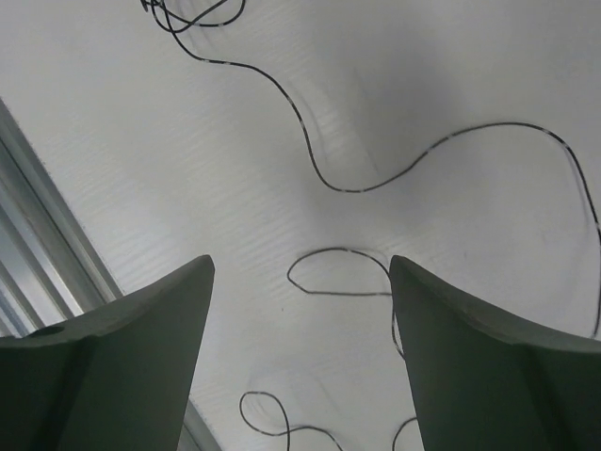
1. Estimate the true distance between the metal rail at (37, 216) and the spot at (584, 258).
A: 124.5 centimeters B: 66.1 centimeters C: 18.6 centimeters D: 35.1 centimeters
D
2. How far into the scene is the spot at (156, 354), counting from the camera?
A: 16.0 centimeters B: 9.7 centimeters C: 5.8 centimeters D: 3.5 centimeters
B
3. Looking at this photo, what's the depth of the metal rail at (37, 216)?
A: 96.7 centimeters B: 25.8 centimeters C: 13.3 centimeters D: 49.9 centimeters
B
